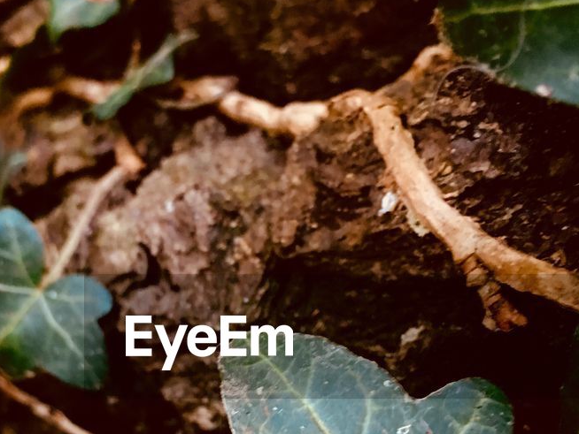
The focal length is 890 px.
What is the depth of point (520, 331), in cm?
12.2
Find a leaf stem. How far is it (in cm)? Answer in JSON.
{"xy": [85, 222], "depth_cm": 16.8}
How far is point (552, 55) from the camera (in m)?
0.107
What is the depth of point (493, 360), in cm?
12.6
